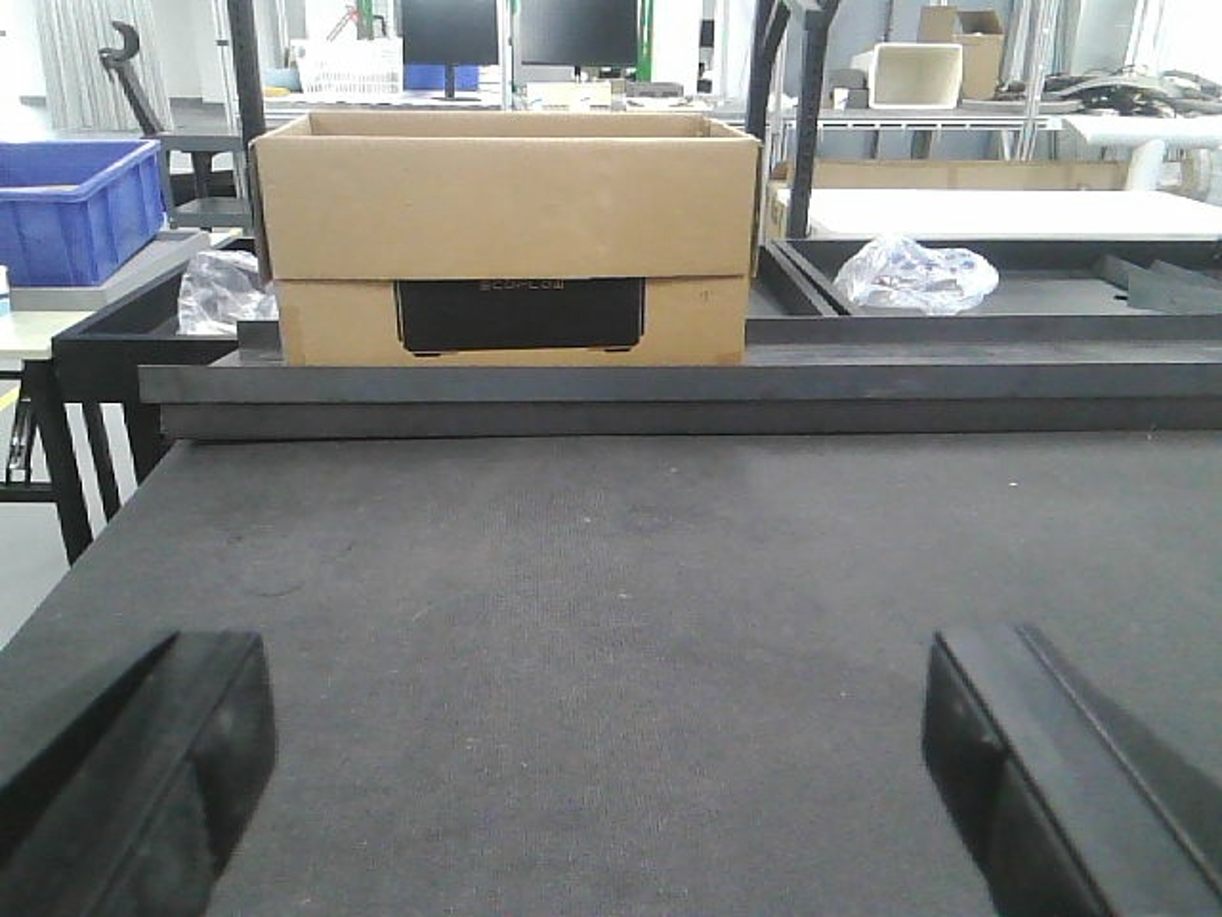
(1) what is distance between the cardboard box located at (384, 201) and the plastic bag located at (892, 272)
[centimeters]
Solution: about 108.4 centimeters
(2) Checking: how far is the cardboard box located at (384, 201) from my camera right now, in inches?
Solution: about 33.4 inches
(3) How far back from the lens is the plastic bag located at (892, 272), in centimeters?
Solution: about 166.2 centimeters
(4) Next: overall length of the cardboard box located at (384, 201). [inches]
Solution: about 17.6 inches
